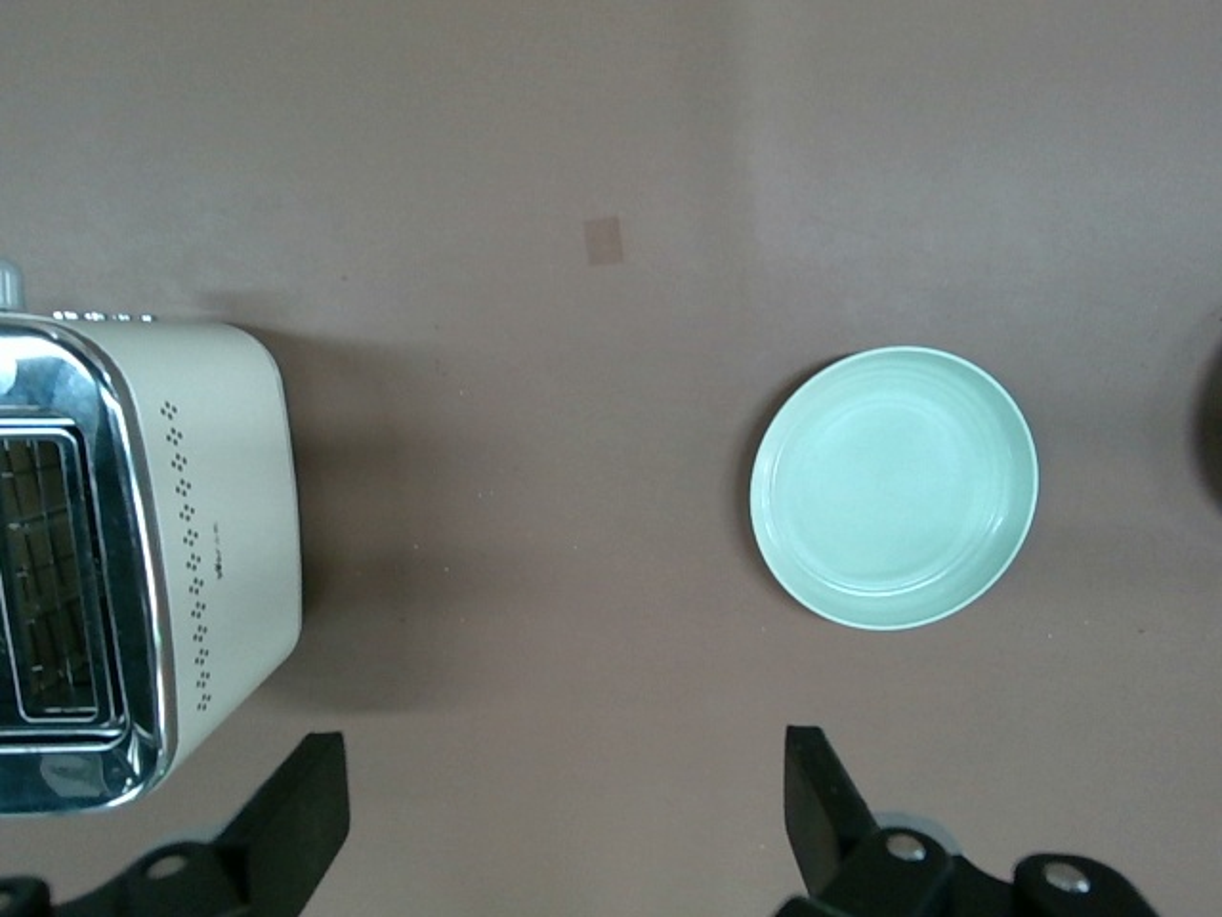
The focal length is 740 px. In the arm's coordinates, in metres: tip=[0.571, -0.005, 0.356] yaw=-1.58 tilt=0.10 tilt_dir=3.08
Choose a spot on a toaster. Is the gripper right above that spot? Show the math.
Toaster: pixel (149, 549)
Going straight down, the gripper lands at: (604, 456)
Offset right in the image ≈ -0.214 m
Offset up in the image ≈ -0.008 m
Image right, in the arm's axes = (cos(yaw), sin(yaw)) = (cos(-1.58), sin(-1.58)) = (-0.009, -1.000)
Image up, in the arm's axes = (-sin(yaw), cos(yaw)) = (1.000, -0.009)
Move = offset right · image right + offset up · image up = -0.214 · (-0.009, -1.000) + (-0.008) · (1.000, -0.009) = (-0.006, 0.214) m
Target = tip + move = (0.571, -0.005) + (-0.006, 0.214) = (0.565, 0.209) m
Distance to move = √((-0.006)² + 0.214²) = 0.214 m
Lined up (within 0.02 m)? 0.214 ≥ 0.02, so no
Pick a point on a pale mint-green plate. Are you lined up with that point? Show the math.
Pale mint-green plate: pixel (898, 472)
Going straight down, the gripper lands at: (604, 456)
Offset right in the image ≈ 0.206 m
Offset up in the image ≈ -0.014 m
Image right, in the arm's axes = (cos(yaw), sin(yaw)) = (cos(-1.58), sin(-1.58)) = (-0.009, -1.000)
Image up, in the arm's axes = (-sin(yaw), cos(yaw)) = (1.000, -0.009)
Move = offset right · image right + offset up · image up = 0.206 · (-0.009, -1.000) + (-0.014) · (1.000, -0.009) = (-0.016, -0.206) m
Target = tip + move = (0.571, -0.005) + (-0.016, -0.206) = (0.555, -0.211) m
Distance to move = √((-0.016)² + (-0.206)²) = 0.207 m
Lined up (within 0.02 m)? 0.207 ≥ 0.02, so no
